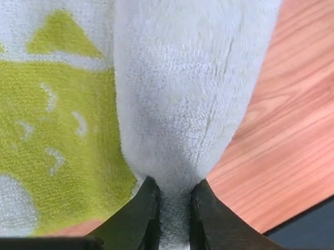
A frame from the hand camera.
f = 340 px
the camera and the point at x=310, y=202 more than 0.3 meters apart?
no

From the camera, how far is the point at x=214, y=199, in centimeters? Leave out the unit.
10.8

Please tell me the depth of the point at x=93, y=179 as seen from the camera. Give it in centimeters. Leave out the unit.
13.4

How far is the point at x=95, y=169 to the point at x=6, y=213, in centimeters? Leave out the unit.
3.9

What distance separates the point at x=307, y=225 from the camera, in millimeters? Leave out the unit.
185

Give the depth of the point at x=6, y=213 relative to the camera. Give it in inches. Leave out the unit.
5.2

